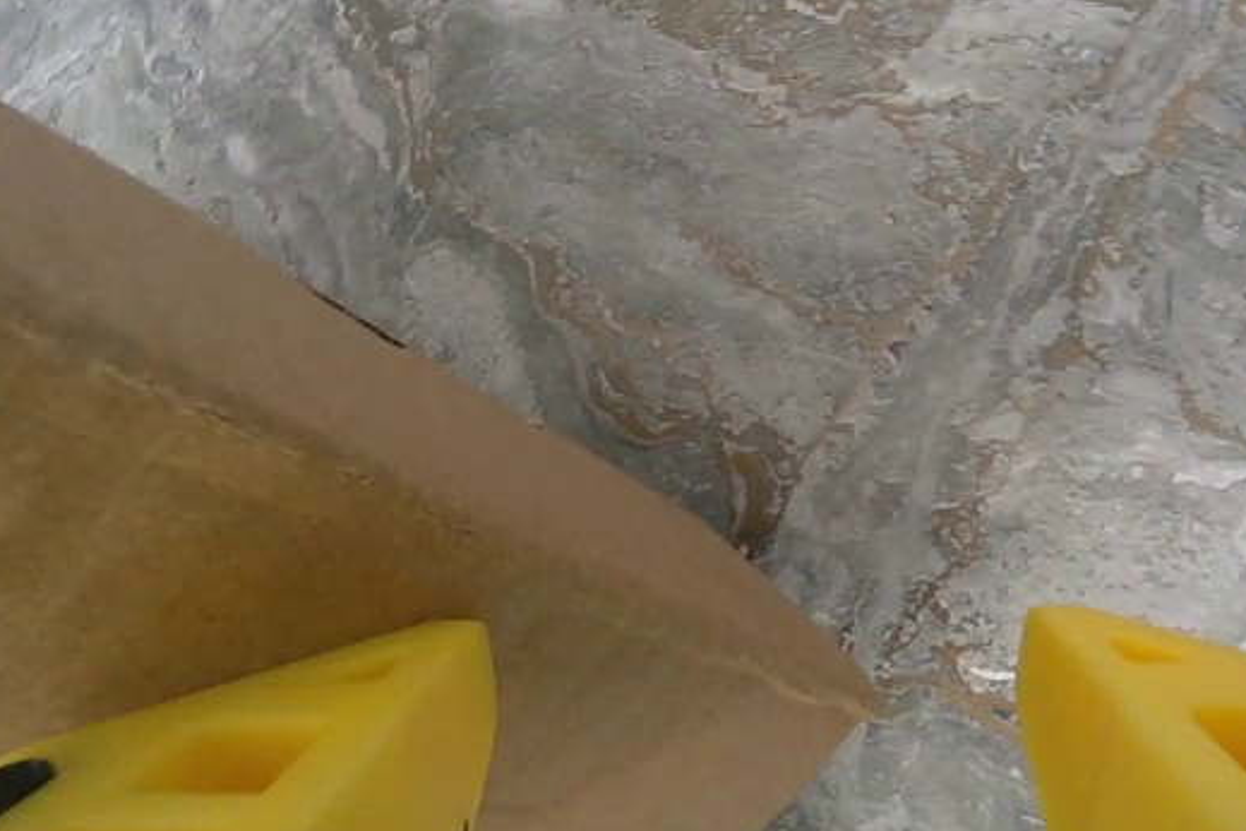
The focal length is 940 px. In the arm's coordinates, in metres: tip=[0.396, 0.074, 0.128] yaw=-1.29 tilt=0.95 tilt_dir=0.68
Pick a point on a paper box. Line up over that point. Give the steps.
Paper box: at (262, 471)
Going straight down, the gripper lands at: (1027, 674)
Offset right in the picture ~ -0.022 m
Offset up in the picture ~ 0.014 m
Picture right, in the arm's axes = (cos(yaw), sin(yaw)) = (cos(-1.29), sin(-1.29)) = (0.277, -0.961)
Picture up, in the arm's axes = (-sin(yaw), cos(yaw)) = (0.961, 0.277)
Move = offset right * picture right + offset up * picture up = -0.022 * (0.277, -0.961) + 0.014 * (0.961, 0.277) = (0.007, 0.025) m
Target = tip + move = (0.396, 0.074) + (0.007, 0.025) = (0.403, 0.099) m
Length of the move = sqrt(0.007**2 + 0.025**2) = 0.026 m
Lined up before moving (within 0.02 m)? 0.026 >= 0.02, so no
